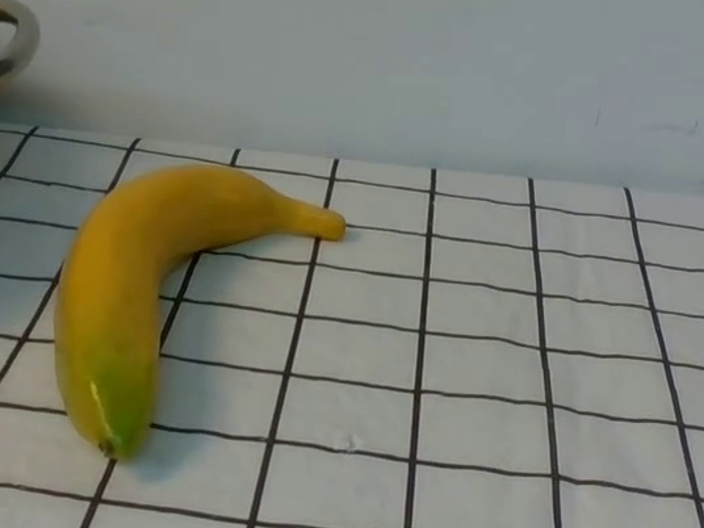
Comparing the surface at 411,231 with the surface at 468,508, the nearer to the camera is the surface at 468,508.
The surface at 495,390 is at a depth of 17.1 inches.
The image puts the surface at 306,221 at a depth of 20.2 inches.
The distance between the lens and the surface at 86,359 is 15.1 inches.
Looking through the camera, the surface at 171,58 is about 22.5 inches away.
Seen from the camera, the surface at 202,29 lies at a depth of 22.2 inches.
